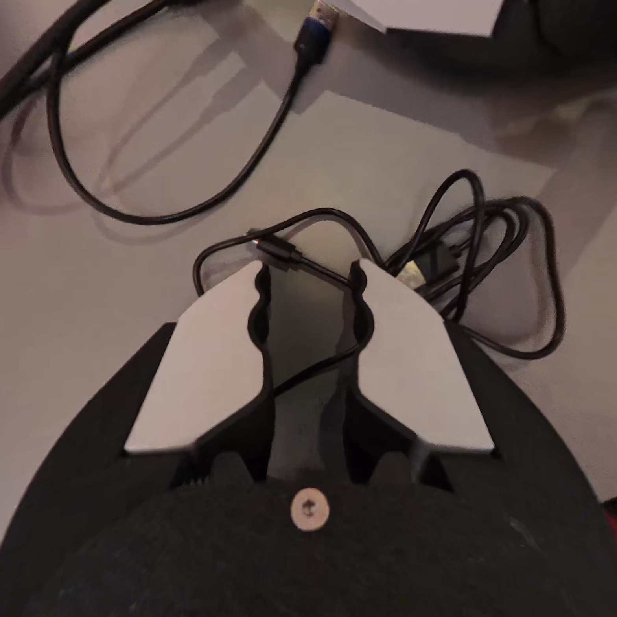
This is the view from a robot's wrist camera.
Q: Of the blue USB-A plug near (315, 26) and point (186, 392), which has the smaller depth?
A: Point (186, 392).
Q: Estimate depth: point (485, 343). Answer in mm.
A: 136 millimetres.
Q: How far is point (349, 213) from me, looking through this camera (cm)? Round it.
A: 15 centimetres.
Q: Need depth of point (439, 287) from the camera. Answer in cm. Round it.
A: 14 centimetres.
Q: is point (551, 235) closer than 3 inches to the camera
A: No.
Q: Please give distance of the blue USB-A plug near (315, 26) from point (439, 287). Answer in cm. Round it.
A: 14 centimetres.
